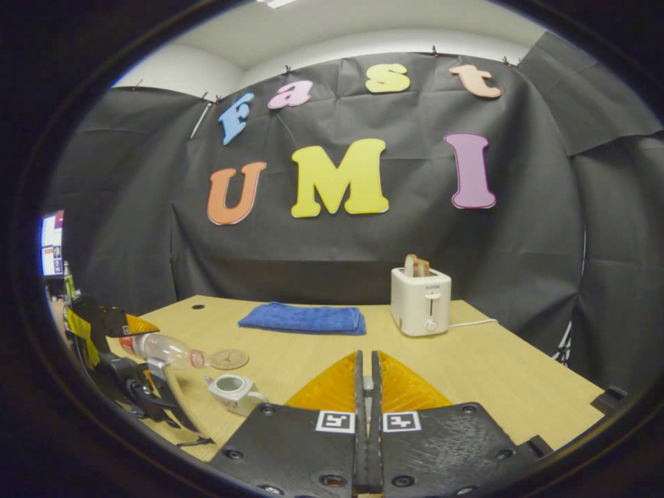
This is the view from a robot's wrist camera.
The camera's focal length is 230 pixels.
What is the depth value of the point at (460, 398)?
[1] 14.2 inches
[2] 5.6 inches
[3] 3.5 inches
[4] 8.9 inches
4
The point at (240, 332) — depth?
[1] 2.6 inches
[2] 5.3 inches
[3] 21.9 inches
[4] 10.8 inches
3
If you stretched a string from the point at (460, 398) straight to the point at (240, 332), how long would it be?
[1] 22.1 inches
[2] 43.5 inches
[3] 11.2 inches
1
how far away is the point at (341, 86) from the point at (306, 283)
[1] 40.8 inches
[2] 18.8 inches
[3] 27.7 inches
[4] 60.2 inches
1
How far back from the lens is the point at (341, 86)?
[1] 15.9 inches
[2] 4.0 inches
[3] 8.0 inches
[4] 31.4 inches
4
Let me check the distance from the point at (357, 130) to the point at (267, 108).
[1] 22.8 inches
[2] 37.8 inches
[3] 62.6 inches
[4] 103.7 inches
1
